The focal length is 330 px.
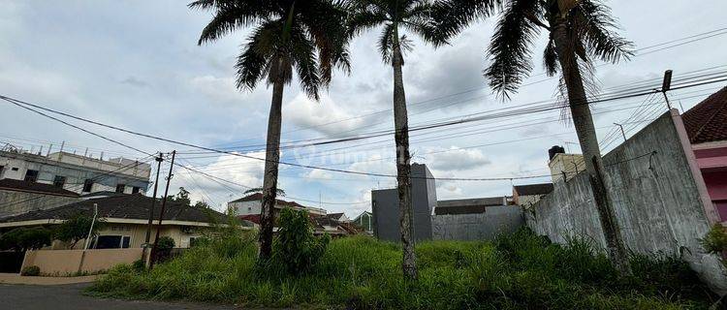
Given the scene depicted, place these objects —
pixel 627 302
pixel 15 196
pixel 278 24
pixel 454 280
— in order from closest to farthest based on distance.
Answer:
pixel 627 302 < pixel 454 280 < pixel 278 24 < pixel 15 196

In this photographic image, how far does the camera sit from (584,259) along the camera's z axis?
7.05 m

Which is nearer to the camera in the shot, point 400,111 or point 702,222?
point 702,222

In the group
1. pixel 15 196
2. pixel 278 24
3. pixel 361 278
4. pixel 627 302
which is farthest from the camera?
pixel 15 196

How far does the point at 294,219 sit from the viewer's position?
28.6 feet

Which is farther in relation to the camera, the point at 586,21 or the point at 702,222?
the point at 586,21

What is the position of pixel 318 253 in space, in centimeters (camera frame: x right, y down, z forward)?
(-118, 257, 862)

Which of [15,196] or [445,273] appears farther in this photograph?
[15,196]

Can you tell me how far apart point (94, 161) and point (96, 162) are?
189 millimetres

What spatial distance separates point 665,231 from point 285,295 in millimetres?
7765

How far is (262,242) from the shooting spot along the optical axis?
9.45 meters

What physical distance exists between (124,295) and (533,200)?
3700cm

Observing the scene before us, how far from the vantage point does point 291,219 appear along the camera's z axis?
8789mm

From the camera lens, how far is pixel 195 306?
7.47 meters

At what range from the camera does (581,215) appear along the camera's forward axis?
408 inches

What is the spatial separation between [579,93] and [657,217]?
2871mm

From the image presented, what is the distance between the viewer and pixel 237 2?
1134 centimetres

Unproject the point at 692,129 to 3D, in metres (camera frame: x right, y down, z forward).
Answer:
(9.53, -0.74, 9.56)

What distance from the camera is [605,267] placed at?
6539 mm

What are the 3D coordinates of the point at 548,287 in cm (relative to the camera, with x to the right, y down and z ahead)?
(313, 224, 560)

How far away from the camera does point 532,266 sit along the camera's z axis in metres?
7.78

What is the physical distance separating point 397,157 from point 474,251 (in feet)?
19.2

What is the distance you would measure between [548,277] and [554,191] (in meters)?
7.60
